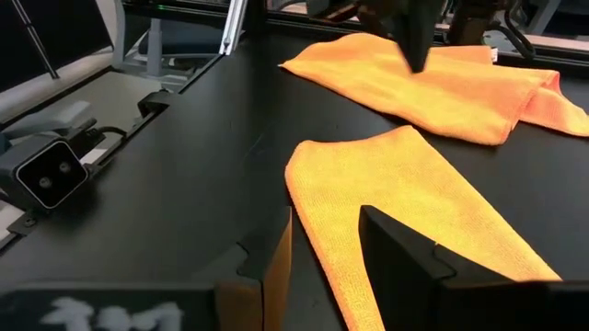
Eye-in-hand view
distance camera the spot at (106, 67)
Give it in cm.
Around 207.4 centimetres.
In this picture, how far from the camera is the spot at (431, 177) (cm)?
Around 27.5 centimetres.
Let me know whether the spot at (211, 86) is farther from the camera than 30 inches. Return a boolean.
False
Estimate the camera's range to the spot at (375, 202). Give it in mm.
Around 253 millimetres.
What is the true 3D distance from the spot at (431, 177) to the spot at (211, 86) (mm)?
Around 287 millimetres.
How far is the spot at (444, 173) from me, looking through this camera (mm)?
Around 279 millimetres.
